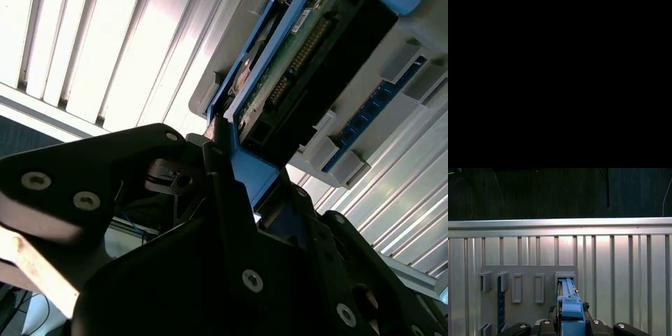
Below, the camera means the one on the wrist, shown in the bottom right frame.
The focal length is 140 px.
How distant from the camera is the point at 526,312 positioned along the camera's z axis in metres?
0.288

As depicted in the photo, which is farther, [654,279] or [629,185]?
[629,185]

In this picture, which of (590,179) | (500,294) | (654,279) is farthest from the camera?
(590,179)

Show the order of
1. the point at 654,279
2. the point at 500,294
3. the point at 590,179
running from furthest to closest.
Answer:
the point at 590,179
the point at 654,279
the point at 500,294

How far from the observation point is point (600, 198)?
1115 millimetres

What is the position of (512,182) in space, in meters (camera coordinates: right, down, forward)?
(-0.389, -0.585, 1.124)

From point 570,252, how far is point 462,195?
1268 mm

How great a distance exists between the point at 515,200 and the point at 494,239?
0.947 meters

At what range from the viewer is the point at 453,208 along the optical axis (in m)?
1.133

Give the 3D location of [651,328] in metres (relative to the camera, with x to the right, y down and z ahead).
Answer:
(0.198, 0.162, 0.295)

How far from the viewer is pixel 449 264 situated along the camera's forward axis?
29.8 centimetres

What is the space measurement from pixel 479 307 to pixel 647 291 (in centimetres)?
36.3

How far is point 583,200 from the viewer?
3.658 ft

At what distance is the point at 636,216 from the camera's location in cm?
111.8

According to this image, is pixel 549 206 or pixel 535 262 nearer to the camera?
pixel 535 262

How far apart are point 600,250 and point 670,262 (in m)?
0.154

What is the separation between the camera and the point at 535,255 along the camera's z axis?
296mm

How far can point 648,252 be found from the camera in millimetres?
297

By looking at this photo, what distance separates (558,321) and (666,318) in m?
0.297

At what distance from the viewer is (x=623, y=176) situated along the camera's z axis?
1.116 metres

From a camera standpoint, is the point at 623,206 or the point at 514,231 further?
the point at 623,206

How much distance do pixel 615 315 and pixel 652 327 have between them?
84 millimetres

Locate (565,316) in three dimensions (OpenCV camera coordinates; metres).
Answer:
(0.004, 0.055, 0.119)
